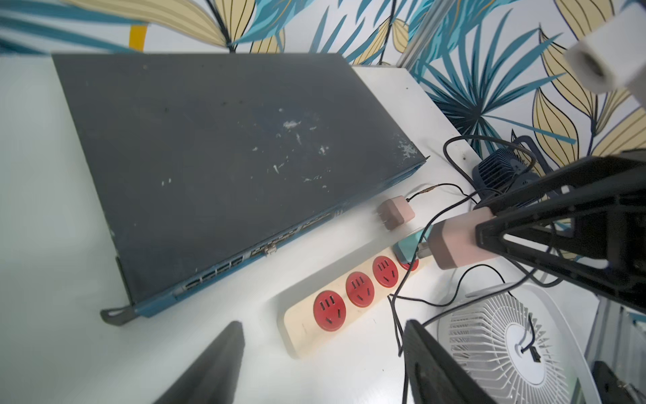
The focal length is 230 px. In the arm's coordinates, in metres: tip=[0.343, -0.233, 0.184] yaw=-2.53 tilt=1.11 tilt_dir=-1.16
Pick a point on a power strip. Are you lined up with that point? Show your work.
Power strip: pixel (330, 309)
Going straight down, the gripper lands at: (259, 350)
Offset right in the picture: about 0.064 m
Offset up in the picture: about 0.035 m
Picture right, in the arm's axes = (cos(yaw), sin(yaw)) = (cos(-2.53), sin(-2.53)) = (-0.819, -0.574)
Picture up, in the arm's axes = (-sin(yaw), cos(yaw)) = (0.574, -0.819)
Move = offset right * picture right + offset up * picture up = 0.064 * (-0.819, -0.574) + 0.035 * (0.574, -0.819) = (-0.032, -0.065) m
Target = tip + move = (0.343, -0.233) + (-0.032, -0.065) = (0.311, -0.298) m
Length of the move = sqrt((-0.032)^2 + (-0.065)^2) = 0.072 m
Lined up (within 0.02 m)? 0.072 >= 0.02, so no
